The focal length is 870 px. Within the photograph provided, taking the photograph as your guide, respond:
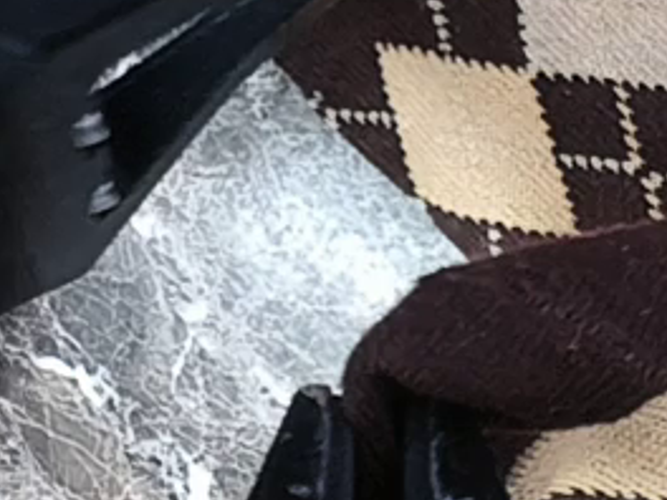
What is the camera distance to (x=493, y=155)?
168mm

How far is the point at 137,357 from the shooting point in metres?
0.227

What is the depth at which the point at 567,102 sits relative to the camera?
0.160 meters

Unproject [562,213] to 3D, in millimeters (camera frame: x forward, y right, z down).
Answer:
(165, 45, -7)

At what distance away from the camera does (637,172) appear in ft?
0.519

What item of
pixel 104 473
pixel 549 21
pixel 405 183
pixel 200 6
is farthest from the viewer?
pixel 104 473

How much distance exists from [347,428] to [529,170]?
10.0 cm

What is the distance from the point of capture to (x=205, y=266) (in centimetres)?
21.1

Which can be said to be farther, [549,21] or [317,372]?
[317,372]

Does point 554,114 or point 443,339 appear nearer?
point 443,339

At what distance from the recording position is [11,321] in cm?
24.6

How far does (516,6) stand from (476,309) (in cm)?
9.2

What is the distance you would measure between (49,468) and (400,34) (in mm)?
172

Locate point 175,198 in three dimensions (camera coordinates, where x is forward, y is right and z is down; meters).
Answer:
(0.210, -0.039, -0.012)

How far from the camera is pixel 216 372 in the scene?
0.712 feet

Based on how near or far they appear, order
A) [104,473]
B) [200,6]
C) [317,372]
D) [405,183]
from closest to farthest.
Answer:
[200,6], [405,183], [317,372], [104,473]

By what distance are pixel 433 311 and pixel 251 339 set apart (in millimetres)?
129

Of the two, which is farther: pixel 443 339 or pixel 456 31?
pixel 456 31

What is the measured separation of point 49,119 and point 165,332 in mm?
125

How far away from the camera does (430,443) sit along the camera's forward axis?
0.071 meters

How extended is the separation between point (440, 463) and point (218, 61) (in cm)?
9.0

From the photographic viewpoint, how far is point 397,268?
19.0 centimetres

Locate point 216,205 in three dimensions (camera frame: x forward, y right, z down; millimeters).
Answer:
(205, -28, -10)
